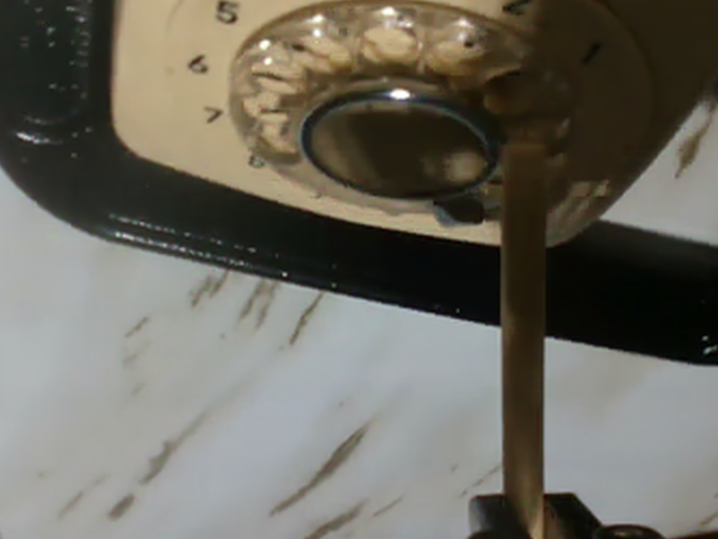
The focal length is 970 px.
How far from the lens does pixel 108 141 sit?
11.94 inches

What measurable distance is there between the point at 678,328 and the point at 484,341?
0.070 m

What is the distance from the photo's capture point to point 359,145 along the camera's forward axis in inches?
8.74

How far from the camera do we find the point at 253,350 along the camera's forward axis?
373mm

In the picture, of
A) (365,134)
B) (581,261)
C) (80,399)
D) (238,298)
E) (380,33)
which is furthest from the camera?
(80,399)

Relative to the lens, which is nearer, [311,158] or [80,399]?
[311,158]

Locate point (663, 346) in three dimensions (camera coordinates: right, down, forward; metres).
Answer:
(0.111, 0.028, 0.355)

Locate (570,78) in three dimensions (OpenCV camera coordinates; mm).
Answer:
(44, -39, 202)

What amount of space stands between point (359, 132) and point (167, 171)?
0.112m

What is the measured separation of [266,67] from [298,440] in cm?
22.7

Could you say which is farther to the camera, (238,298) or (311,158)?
(238,298)

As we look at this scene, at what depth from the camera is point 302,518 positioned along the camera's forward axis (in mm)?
436

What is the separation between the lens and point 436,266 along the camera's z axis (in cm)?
33.5

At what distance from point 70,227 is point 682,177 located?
0.208 metres

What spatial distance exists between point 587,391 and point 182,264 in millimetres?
165

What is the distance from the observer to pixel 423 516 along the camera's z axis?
433mm

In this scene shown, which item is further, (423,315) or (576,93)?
(423,315)

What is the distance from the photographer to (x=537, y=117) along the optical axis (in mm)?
213

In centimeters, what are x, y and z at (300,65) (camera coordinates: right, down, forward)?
(-1.2, -4.3, 20.6)

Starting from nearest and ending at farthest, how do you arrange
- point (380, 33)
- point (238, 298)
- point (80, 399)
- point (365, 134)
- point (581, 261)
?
point (380, 33) < point (365, 134) < point (581, 261) < point (238, 298) < point (80, 399)

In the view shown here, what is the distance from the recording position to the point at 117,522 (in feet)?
1.441

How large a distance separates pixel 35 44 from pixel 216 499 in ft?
0.733

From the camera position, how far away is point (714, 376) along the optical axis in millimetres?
378
